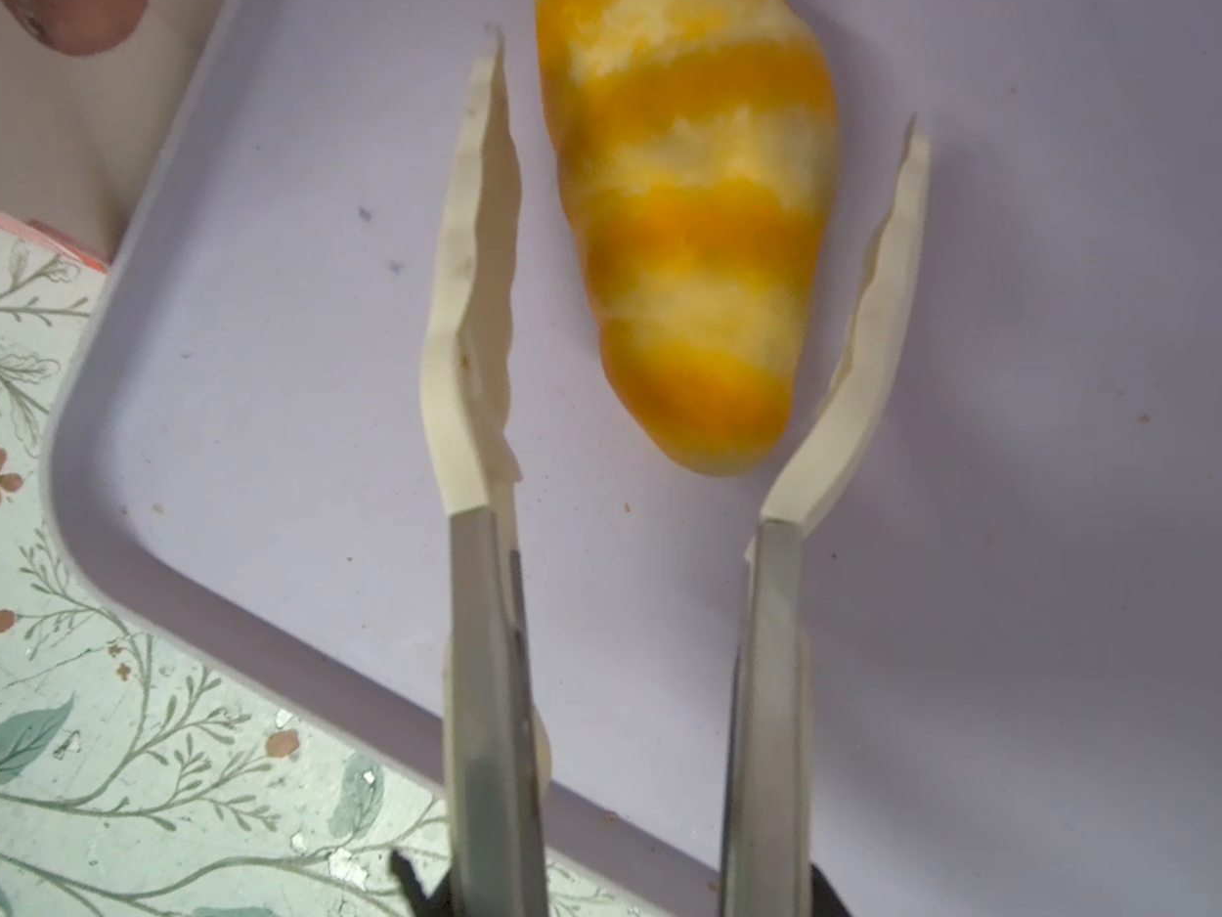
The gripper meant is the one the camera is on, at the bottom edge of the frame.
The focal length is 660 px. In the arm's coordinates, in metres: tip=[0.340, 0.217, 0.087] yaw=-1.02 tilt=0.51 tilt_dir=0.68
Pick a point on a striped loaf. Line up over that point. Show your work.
Striped loaf: at (691, 119)
Going straight down, the gripper lands at: (650, 755)
Error right in the picture ~ 0.011 m
Error up in the picture ~ 0.126 m
Picture right, in the arm's axes = (cos(yaw), sin(yaw)) = (cos(-1.02), sin(-1.02)) = (0.523, -0.852)
Picture up, in the arm's axes = (-sin(yaw), cos(yaw)) = (0.852, 0.523)
Move = error right * picture right + error up * picture up = 0.011 * (0.523, -0.852) + 0.126 * (0.852, 0.523) = (0.113, 0.057) m
New position = tip + move = (0.340, 0.217) + (0.113, 0.057) = (0.453, 0.274) m
Length of the move = sqrt(0.113**2 + 0.057**2) = 0.127 m
Lined up before the move (within 0.02 m)? 0.127 >= 0.02, so no
